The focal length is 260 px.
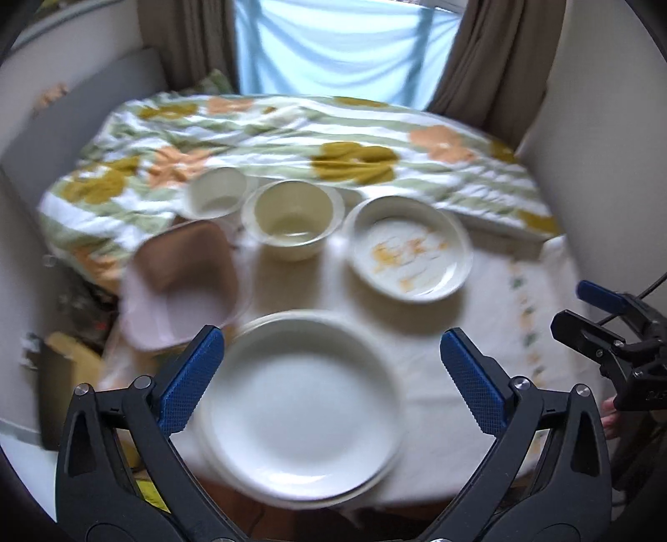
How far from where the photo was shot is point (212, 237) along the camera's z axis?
0.302m

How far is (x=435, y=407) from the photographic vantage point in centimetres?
24.6

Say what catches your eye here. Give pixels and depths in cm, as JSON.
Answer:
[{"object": "smaller white bowl", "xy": [217, 192], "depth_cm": 39.2}, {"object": "cream bowl", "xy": [292, 219], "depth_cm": 37.0}, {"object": "stacked white plates", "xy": [304, 413], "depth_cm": 23.6}, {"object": "patterned shallow dish", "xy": [411, 250], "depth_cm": 37.2}, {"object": "pink baking dish", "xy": [184, 284], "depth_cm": 30.9}]

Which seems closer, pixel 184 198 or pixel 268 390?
pixel 268 390

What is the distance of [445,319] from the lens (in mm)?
316

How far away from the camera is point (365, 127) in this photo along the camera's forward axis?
95.1 centimetres

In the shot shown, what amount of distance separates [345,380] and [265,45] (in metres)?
1.456

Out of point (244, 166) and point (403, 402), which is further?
point (244, 166)

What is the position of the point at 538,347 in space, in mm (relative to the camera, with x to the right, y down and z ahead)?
(324, 141, 289)

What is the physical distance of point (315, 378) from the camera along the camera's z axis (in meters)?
0.260

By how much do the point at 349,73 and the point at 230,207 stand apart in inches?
45.30

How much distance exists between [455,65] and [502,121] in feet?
1.424

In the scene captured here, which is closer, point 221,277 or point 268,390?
point 268,390

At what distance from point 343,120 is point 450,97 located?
629 millimetres

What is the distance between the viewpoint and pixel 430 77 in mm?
1048

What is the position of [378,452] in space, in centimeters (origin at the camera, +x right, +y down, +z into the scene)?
(4.8, 20.5, 21.1)

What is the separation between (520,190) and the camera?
0.846 meters

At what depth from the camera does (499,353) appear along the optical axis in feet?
0.938
